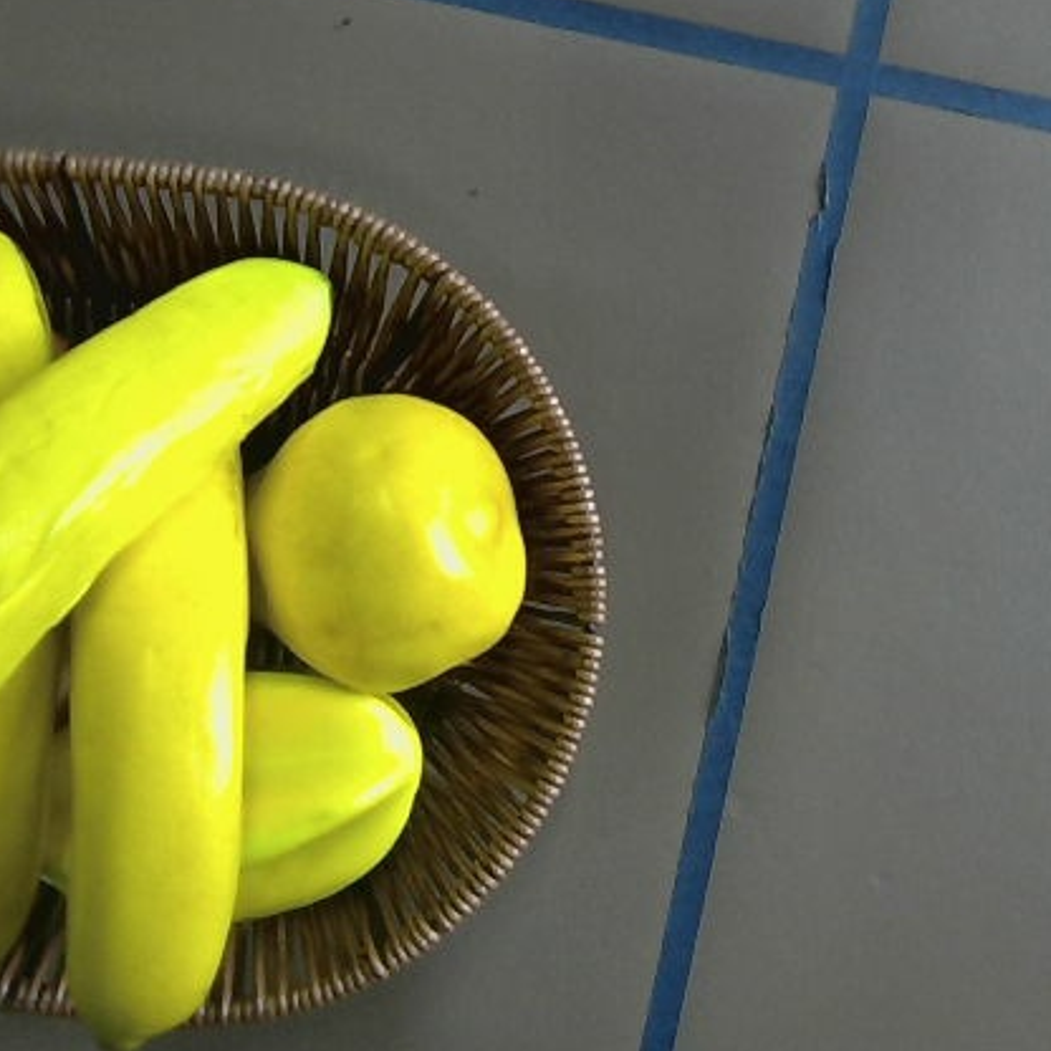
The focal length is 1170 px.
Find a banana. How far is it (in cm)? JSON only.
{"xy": [160, 625], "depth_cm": 24.6}
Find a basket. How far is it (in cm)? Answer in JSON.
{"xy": [109, 233], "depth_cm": 31.5}
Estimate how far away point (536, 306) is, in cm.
36.7
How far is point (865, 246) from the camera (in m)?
0.37
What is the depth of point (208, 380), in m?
0.25
